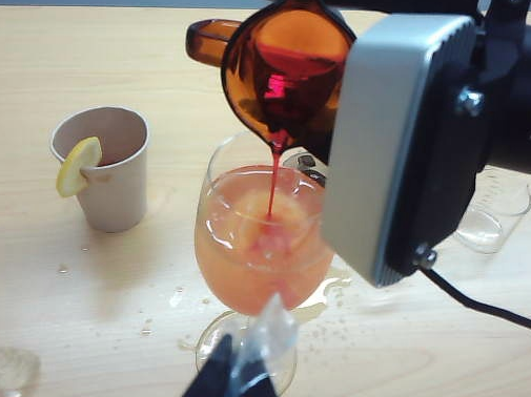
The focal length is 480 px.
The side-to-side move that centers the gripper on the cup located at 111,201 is 135 millimetres to the left.
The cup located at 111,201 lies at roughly 396 millimetres from the camera.
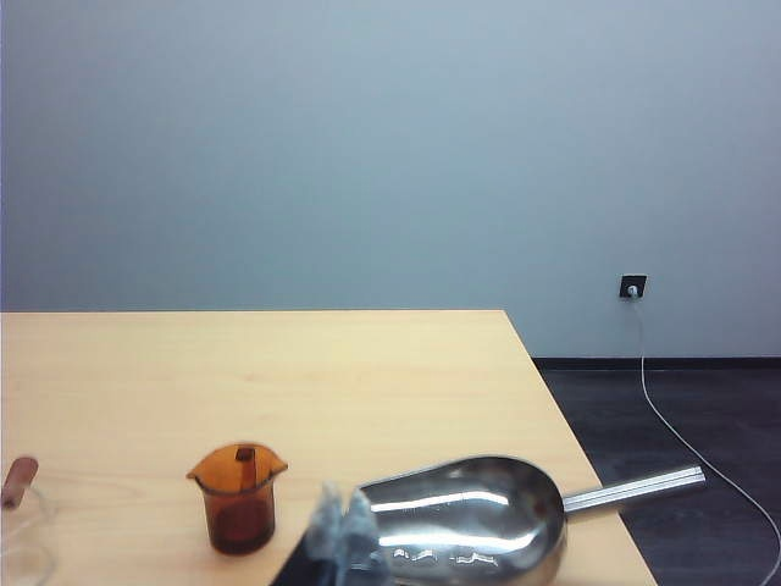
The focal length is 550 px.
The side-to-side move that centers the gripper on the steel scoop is 65 millimetres to the right.
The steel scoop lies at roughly 427 millimetres from the camera.
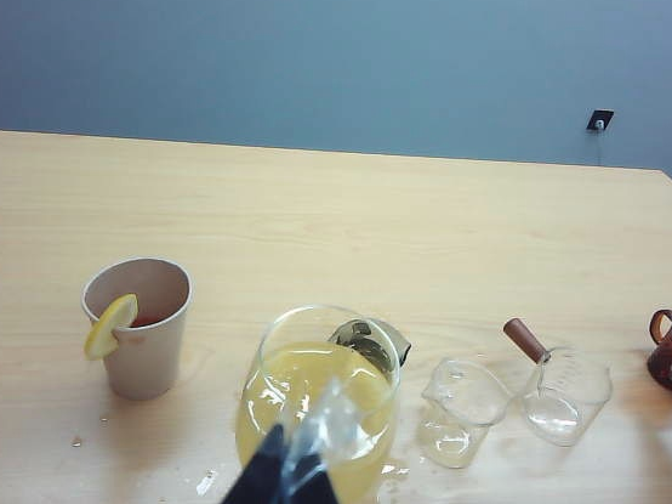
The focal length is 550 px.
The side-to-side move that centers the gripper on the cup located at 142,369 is 142 millimetres to the left.
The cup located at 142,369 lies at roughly 411 millimetres from the camera.
